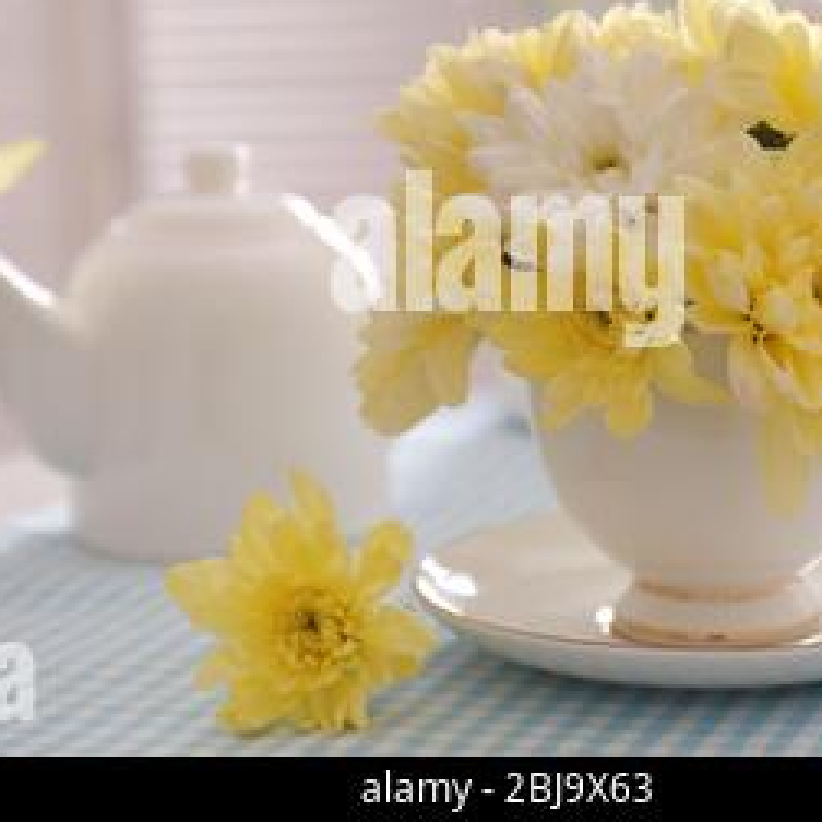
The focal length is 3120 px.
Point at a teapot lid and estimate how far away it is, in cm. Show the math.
Pixel: (211, 204)
Opposite edges: (112, 227), (293, 198)
Apparent size = sqrt((293 - 112)^2 + (227 - 198)^2) = 183 px
True size ≈ 5.6 cm
Depth = focal length * true size / apparent size = 3120 * 5.6 / 183 = 95.5 cm
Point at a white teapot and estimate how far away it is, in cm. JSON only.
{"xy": [185, 365], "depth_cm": 91.8}
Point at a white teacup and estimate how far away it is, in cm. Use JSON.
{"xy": [718, 522], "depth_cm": 75.8}
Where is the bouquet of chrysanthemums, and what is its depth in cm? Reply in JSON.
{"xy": [705, 237], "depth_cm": 71.4}
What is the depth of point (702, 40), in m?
0.74
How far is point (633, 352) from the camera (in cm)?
72.1
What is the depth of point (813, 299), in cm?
71.9
